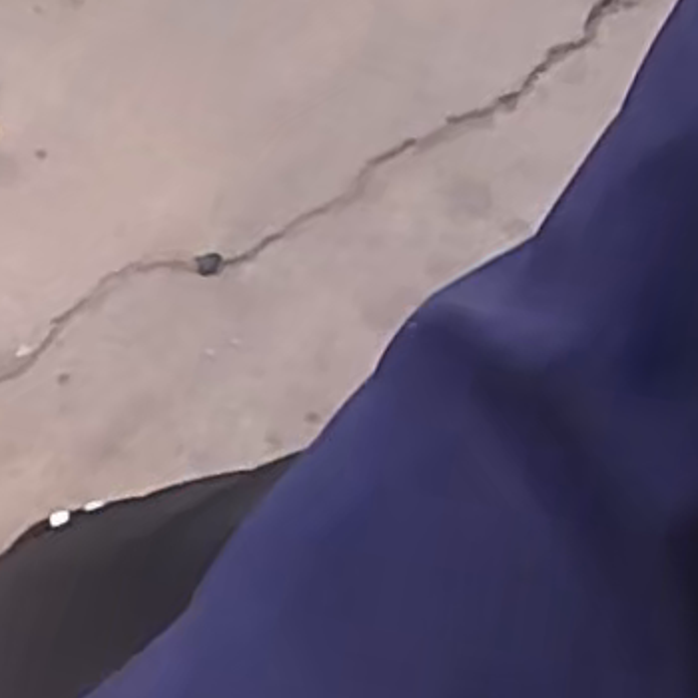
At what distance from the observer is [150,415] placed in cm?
101.1

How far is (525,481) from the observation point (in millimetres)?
236

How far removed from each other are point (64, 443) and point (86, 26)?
40.8cm

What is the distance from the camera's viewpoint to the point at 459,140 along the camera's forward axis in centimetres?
113.5

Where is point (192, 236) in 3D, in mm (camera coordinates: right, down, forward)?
(-132, -95, 1071)

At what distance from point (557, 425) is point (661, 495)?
21 mm

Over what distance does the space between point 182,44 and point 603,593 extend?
40.24 inches

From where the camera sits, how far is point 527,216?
111.4 cm

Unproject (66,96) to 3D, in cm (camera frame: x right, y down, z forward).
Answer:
(-25.5, -22.7, 112.8)

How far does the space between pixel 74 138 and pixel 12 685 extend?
1.772 ft

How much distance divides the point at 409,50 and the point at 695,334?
38.31 inches

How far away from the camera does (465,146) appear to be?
3.720 ft

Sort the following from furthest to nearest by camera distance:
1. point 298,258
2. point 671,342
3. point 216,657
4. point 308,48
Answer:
point 308,48 → point 298,258 → point 216,657 → point 671,342

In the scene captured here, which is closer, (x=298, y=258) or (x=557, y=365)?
(x=557, y=365)

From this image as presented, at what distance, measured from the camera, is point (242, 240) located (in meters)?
1.072

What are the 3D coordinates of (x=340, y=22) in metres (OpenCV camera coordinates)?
(-0.008, -0.309, 1.192)

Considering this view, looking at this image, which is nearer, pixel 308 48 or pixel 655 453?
pixel 655 453

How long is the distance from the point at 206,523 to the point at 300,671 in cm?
48.0

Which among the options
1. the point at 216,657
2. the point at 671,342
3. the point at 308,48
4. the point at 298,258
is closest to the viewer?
the point at 671,342

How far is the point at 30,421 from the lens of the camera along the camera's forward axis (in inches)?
39.43

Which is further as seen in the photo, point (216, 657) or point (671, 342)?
point (216, 657)

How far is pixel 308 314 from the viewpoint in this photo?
1043mm

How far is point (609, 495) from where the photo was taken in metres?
0.229
